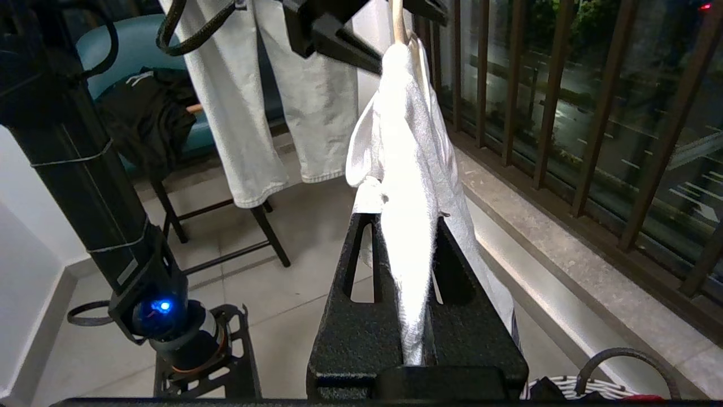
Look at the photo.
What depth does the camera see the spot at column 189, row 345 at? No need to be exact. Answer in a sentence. The range from the camera to the spot at column 189, row 345 is 542 mm.
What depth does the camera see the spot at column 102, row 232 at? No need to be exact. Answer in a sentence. The range from the camera to the spot at column 102, row 232 is 368 mm.
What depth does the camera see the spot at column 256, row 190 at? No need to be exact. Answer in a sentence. The range from the camera to the spot at column 256, row 190 is 995 mm.
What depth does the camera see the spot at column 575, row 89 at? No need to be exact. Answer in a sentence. The range from the camera to the spot at column 575, row 89 is 787 mm.
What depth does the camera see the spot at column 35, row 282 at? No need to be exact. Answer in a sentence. The range from the camera to the spot at column 35, row 282 is 1334 mm.
